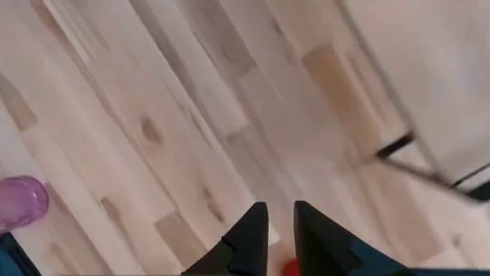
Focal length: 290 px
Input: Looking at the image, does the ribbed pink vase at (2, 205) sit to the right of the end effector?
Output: No.
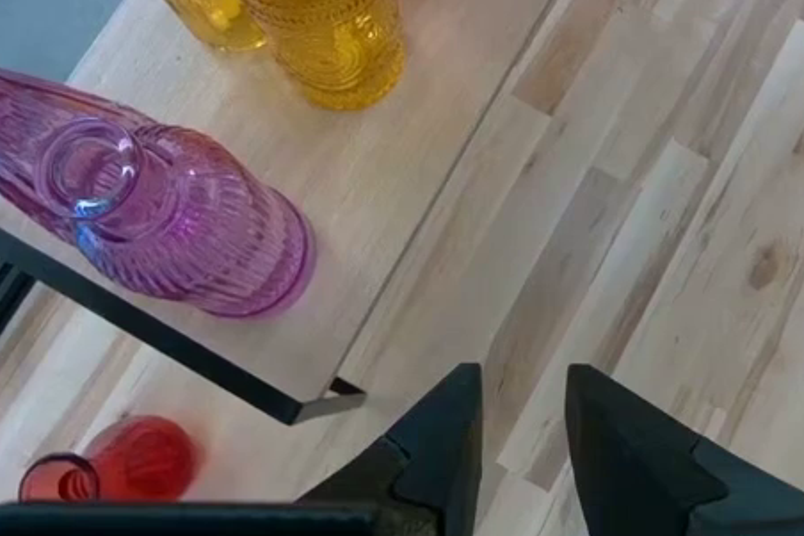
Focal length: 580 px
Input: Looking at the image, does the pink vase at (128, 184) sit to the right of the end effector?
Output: No.
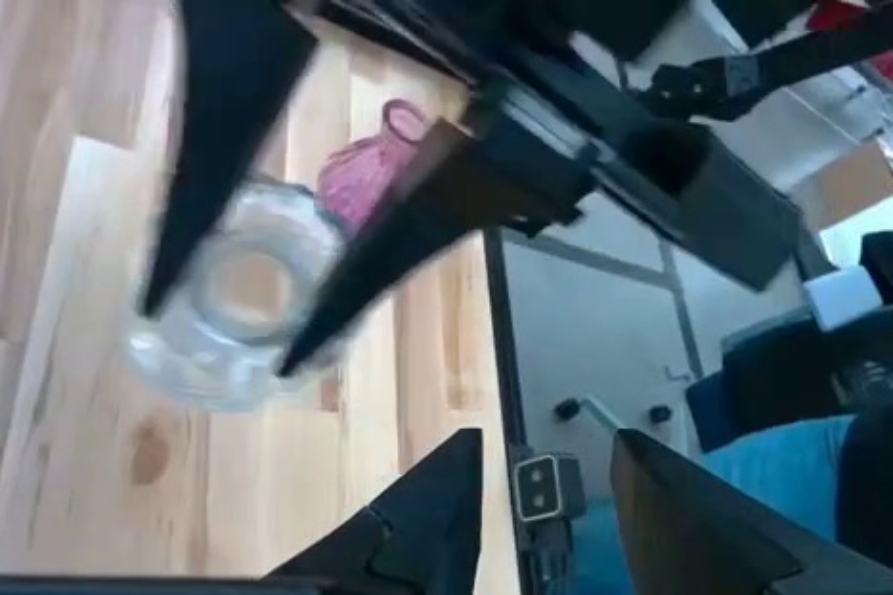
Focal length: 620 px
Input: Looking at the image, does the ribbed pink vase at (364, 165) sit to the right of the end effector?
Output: No.
